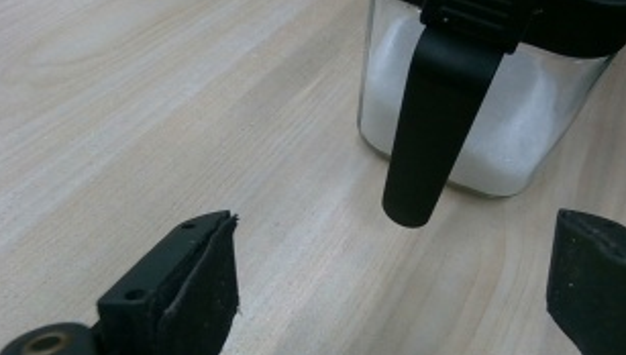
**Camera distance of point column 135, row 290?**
About 6.7 centimetres.

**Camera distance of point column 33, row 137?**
About 17.9 centimetres.

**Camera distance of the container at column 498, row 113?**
About 12.8 centimetres.

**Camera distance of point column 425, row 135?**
About 10.9 centimetres.

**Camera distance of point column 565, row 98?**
About 11.9 centimetres.

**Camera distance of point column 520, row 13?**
About 9.2 centimetres.

